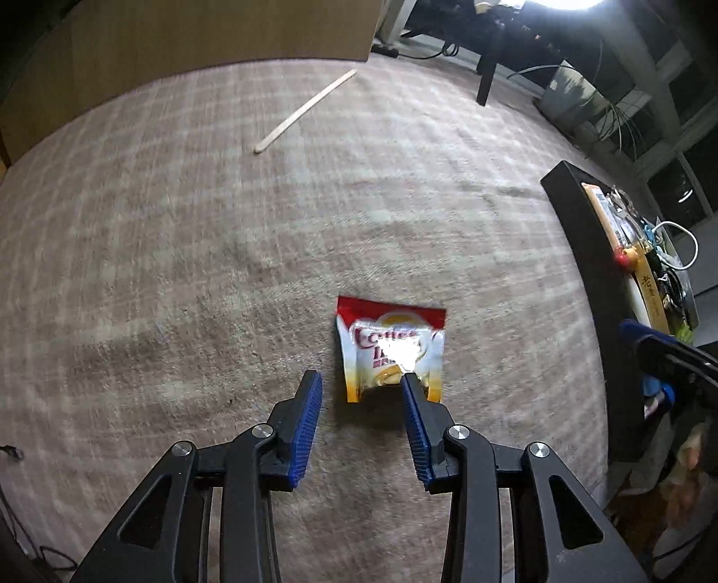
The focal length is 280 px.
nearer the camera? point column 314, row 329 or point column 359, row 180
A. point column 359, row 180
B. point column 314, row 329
B

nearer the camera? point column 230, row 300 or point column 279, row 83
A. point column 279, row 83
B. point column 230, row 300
B

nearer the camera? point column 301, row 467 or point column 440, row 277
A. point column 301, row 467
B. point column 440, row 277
A

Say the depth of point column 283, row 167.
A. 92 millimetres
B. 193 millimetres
B

